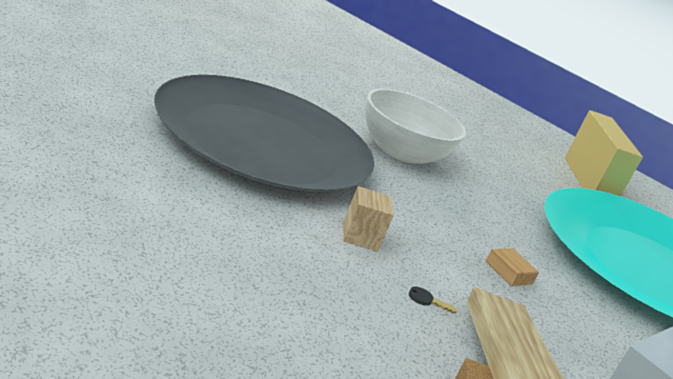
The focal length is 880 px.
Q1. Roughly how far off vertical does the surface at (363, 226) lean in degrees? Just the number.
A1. 0

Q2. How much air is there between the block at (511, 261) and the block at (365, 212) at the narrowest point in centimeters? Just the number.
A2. 10

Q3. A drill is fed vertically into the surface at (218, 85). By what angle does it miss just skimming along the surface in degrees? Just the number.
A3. 63

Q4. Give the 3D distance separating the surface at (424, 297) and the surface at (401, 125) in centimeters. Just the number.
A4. 23

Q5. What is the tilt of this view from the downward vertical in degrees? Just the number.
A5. 65

